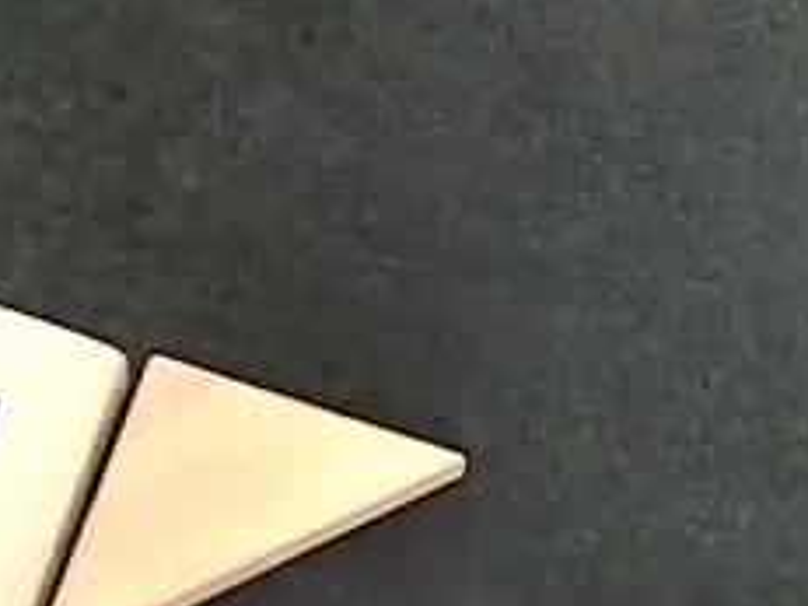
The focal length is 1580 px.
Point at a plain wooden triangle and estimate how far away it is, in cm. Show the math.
Pixel: (232, 499)
Opposite edges: (149, 358), (253, 576)
Span in pixels = sqrt((253 - 149)^2 + (576 - 358)^2) = 242 px
Physical span ≈ 2.6 cm
Depth = focal length * physical span / span in pixels = 1580 * 2.6 / 242 = 17.0 cm
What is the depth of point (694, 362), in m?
0.19
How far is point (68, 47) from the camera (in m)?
0.18
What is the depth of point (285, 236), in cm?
18.1
